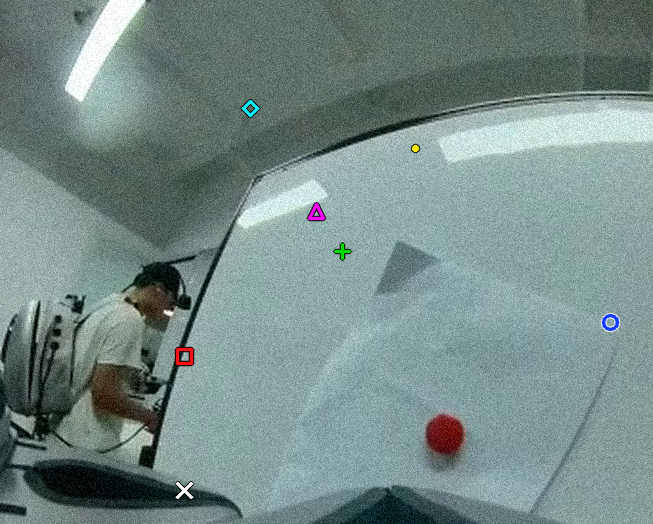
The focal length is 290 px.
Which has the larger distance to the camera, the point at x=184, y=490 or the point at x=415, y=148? The point at x=415, y=148
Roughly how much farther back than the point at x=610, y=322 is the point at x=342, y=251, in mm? 206 mm
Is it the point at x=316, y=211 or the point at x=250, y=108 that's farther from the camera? The point at x=250, y=108
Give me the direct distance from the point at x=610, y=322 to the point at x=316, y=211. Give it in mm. 375 mm
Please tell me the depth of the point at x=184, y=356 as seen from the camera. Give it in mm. 457 mm
